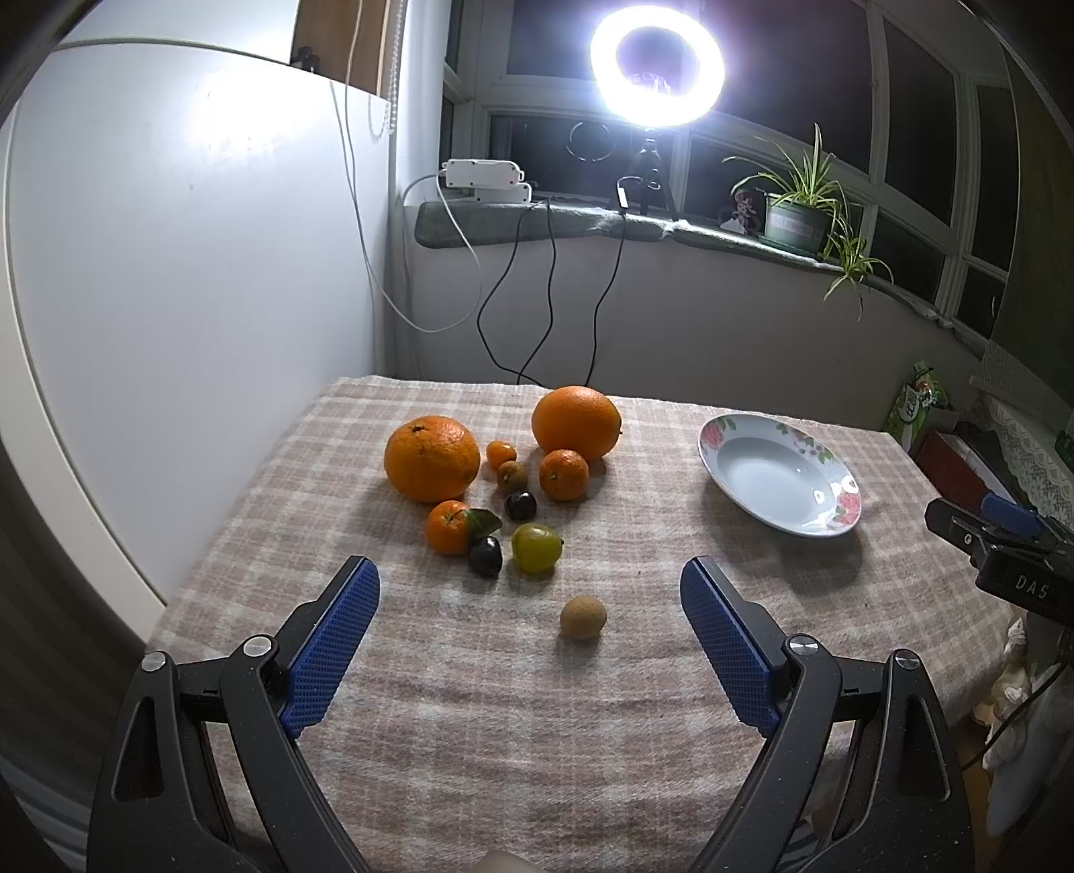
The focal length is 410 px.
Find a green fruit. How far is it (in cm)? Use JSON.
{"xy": [535, 548], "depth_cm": 26.2}
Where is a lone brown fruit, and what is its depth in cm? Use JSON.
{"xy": [582, 617], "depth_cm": 22.0}
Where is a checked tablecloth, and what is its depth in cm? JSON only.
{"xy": [469, 704], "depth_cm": 18.9}
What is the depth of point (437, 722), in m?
0.178
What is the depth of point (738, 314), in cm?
67.4
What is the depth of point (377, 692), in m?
0.188
